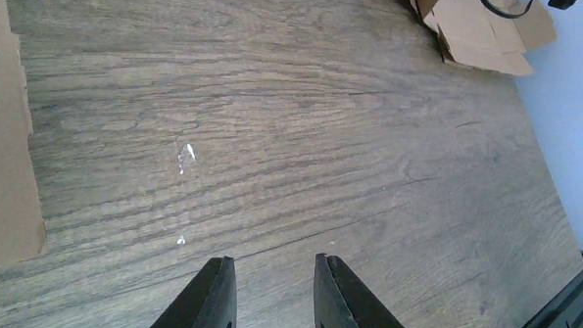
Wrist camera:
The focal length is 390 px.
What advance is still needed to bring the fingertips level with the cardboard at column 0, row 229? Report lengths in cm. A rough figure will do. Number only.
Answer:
7
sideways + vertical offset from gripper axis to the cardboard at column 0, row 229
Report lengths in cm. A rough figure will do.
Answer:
13 left, then 4 down
